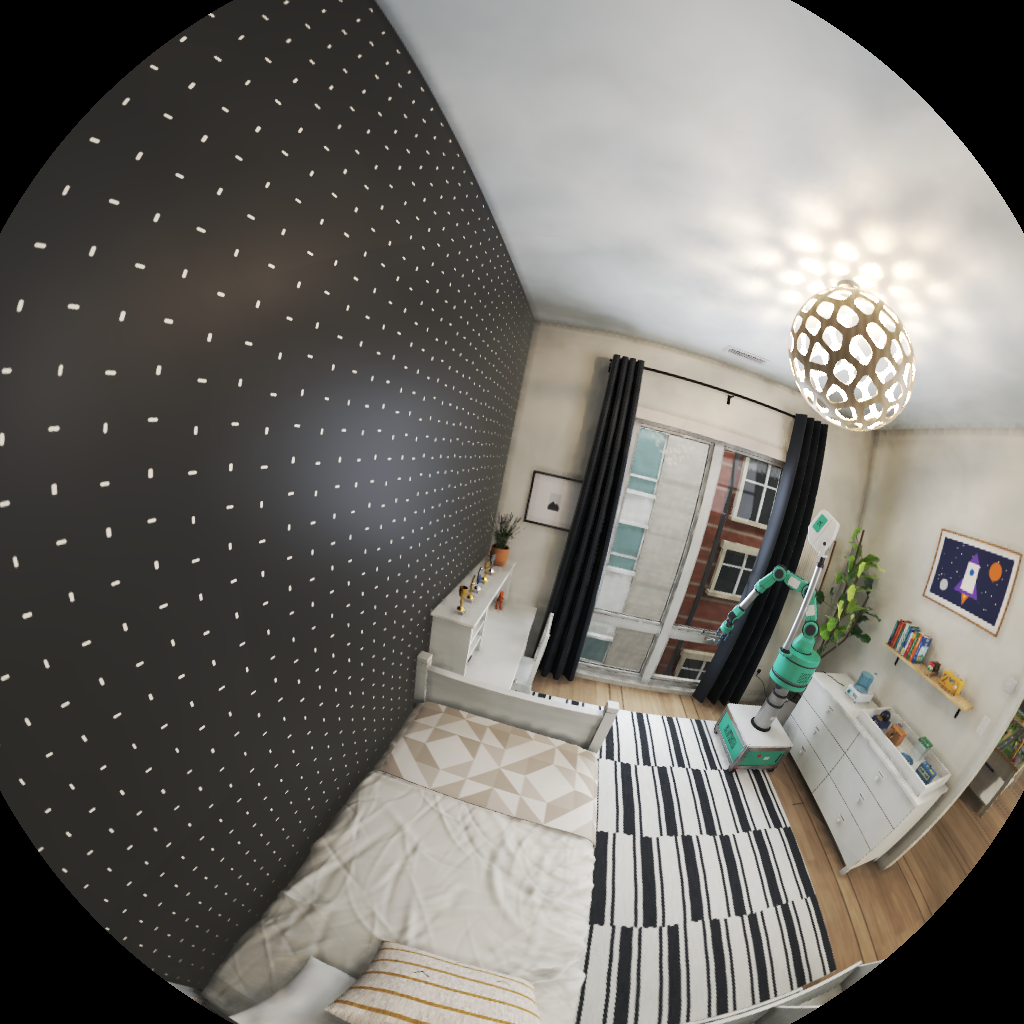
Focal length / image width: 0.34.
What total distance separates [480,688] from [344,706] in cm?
76.2

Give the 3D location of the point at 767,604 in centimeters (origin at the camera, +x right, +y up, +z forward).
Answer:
(223.8, -81.0, 244.0)

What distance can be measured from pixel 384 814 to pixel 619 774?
1.66 metres

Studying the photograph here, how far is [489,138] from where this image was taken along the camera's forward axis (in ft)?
2.29

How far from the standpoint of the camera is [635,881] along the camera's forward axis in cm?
101.8

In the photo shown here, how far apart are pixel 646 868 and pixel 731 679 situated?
82.18 inches

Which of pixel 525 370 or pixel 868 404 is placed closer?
pixel 868 404

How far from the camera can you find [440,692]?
5.531ft

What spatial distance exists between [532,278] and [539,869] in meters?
2.93

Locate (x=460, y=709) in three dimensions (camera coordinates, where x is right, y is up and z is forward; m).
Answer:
(-0.278, -1.067, 1.681)

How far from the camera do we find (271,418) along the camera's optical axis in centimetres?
55.7

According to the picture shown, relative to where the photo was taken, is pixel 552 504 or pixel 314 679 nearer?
pixel 314 679

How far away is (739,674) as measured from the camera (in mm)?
2555

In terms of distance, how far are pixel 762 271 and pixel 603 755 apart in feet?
9.93

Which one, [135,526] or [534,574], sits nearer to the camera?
[135,526]

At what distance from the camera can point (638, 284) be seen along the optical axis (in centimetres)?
160.0

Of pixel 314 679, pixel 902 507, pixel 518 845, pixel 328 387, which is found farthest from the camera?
pixel 902 507

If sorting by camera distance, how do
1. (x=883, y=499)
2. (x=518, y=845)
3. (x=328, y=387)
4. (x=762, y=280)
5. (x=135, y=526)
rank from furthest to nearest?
(x=883, y=499)
(x=762, y=280)
(x=518, y=845)
(x=328, y=387)
(x=135, y=526)

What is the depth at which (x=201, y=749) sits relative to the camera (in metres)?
0.41

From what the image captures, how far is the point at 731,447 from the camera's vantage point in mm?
2479

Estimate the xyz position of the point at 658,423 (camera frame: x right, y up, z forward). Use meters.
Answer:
(1.170, 0.707, 2.581)

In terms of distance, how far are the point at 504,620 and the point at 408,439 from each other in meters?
1.78

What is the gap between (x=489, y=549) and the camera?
9.731 feet
